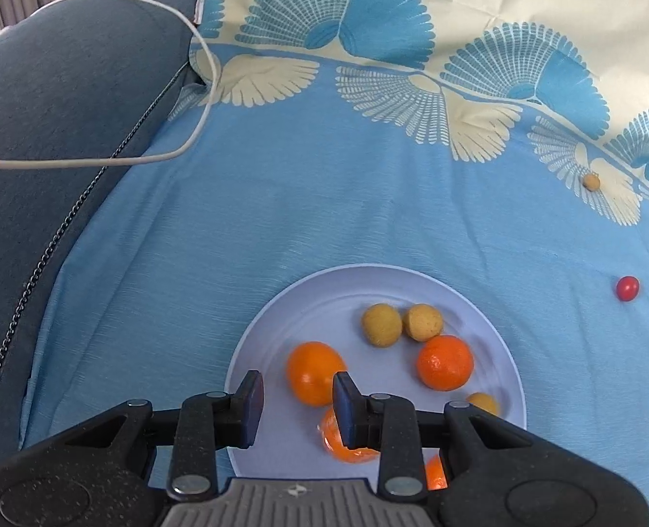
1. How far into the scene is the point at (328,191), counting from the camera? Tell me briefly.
Close to 0.312 m.
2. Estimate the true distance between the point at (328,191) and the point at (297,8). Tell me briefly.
I'd say 0.284 m.
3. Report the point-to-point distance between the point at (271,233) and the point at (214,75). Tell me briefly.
Estimated: 0.239 m.
